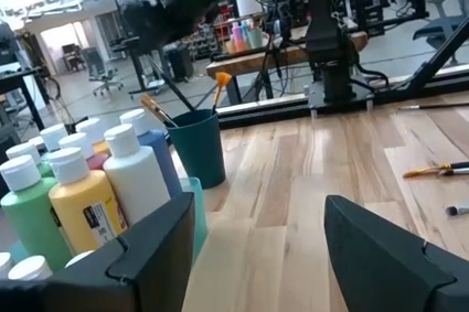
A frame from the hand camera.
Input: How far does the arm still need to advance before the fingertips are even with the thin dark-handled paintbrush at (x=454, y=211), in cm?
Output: Approximately 19.2 cm
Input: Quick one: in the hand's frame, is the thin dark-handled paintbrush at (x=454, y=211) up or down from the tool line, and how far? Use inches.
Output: 4.1 in down
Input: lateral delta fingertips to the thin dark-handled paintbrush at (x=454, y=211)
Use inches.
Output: 7.6 in right
